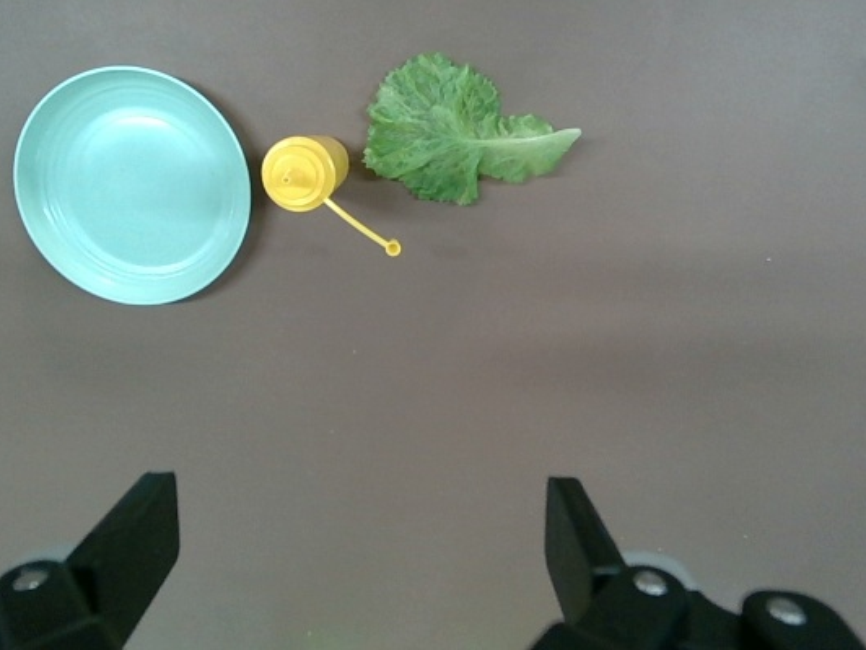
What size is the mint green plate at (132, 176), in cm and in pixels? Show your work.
Real size ≈ 19.8 cm
Opposite edges: (131, 67), (131, 303)
Size in pixels = 303 - 67 = 236 px
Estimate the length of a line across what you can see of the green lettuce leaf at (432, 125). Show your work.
Real size ≈ 14.2 cm
Opposite edges: (376, 93), (524, 178)
Size in pixels = √((524 - 376)² + (178 - 93)²) = 171 px
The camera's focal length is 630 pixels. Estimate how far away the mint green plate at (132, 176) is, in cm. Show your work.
Distance from the camera = focal length × real size / size in pixels = 630 × 19.8 / 236 = 52.9 cm
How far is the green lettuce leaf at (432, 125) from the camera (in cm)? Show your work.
Distance from the camera = focal length × real size / size in pixels = 630 × 14.2 / 171 = 52.3 cm
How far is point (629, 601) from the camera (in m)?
0.099
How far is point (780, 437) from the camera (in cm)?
59.3
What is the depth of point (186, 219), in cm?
54.6
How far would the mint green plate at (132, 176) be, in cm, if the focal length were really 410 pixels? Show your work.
Distance from the camera = focal length × real size / size in pixels = 410 × 19.8 / 236 = 34.4 cm
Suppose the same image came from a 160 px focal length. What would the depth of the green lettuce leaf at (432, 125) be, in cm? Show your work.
Distance from the camera = focal length × real size / size in pixels = 160 × 14.2 / 171 = 13.3 cm
